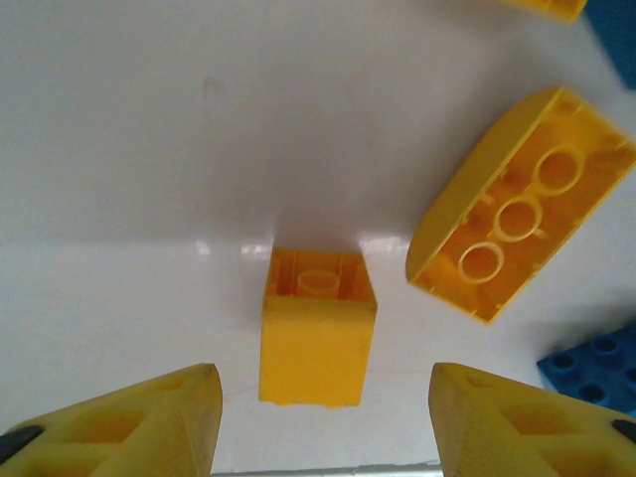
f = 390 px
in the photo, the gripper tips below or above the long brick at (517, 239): below
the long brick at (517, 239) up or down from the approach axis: up
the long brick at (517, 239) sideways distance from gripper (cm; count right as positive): 5.5
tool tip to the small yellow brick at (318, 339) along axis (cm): 1.8
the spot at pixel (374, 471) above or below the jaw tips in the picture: below
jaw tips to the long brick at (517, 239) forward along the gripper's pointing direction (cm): 3.0
